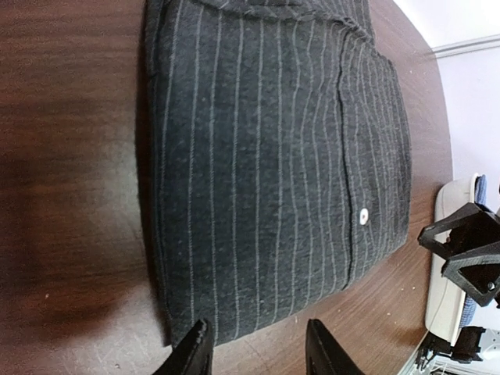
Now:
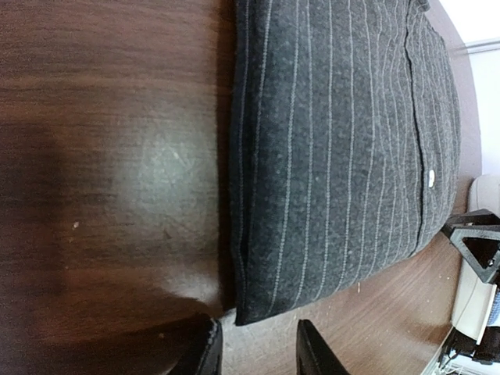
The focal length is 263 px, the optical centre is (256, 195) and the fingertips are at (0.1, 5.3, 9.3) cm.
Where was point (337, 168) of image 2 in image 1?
[244, 235]
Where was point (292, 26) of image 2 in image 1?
[187, 122]
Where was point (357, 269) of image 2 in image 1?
[274, 312]
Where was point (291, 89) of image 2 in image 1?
[187, 183]
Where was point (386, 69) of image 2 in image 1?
[307, 123]
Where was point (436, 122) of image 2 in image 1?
[373, 157]
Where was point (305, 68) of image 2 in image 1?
[203, 157]
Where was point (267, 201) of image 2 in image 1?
[175, 274]
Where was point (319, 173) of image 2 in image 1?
[223, 243]
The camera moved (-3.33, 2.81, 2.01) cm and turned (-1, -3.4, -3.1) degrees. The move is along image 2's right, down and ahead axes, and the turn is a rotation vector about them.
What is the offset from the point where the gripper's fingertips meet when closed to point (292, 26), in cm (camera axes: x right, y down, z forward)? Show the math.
Match in image 1: (187, 122)
Lens distortion: too large to triangulate
Depth by eye ≈ 8.3 cm
Right of the camera ≈ 1.3 cm
Down from the camera ≈ -6.3 cm
From the fingertips = (right, down, depth) - fingertips = (1.3, -6.3, 8.3) - (0.1, 5.3, 9.3) = (1.2, -11.6, -1.0) cm
Would the fingertips close on that exact spot? no
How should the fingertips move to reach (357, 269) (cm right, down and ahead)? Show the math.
Match in image 1: (274, 312)
Lens distortion: too large to triangulate
Depth by eye ≈ 11.1 cm
Right of the camera ≈ 4.6 cm
Down from the camera ≈ 3.4 cm
From the fingertips = (right, down, depth) - fingertips = (4.6, 3.4, 11.1) - (0.1, 5.3, 9.3) = (4.5, -1.9, 1.8) cm
Would the fingertips close on that exact spot? no
